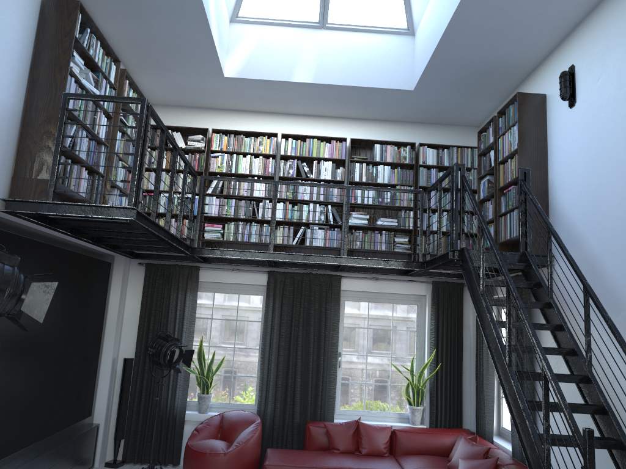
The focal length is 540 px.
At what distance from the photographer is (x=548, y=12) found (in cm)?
467

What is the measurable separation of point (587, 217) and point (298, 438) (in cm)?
413

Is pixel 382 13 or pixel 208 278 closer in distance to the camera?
pixel 382 13

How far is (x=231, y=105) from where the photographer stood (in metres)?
7.20

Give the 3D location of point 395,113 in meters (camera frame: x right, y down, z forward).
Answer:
(1.08, -1.31, 7.11)

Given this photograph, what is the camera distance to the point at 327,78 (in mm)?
6370

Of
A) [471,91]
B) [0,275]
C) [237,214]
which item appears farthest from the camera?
[237,214]

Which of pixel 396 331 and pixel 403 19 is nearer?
pixel 403 19

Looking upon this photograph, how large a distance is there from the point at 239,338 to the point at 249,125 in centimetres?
282

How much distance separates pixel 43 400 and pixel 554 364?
466 cm

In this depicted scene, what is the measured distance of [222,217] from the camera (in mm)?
6815

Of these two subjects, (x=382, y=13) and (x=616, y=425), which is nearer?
(x=616, y=425)

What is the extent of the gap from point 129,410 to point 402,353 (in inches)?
135

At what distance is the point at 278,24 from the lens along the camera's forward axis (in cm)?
646

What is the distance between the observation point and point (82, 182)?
4576mm

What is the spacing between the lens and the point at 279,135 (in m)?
7.31

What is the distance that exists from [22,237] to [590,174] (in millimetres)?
4677

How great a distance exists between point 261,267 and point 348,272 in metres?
1.11

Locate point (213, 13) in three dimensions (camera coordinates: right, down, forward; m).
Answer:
(-0.99, -1.99, 5.38)

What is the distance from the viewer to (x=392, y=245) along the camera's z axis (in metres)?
6.80

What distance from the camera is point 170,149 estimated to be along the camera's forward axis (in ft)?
23.0

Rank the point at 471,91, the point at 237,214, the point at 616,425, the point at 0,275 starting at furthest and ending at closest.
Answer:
1. the point at 237,214
2. the point at 471,91
3. the point at 616,425
4. the point at 0,275

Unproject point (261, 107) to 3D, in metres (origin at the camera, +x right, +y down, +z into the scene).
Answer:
(-0.68, -1.40, 7.21)
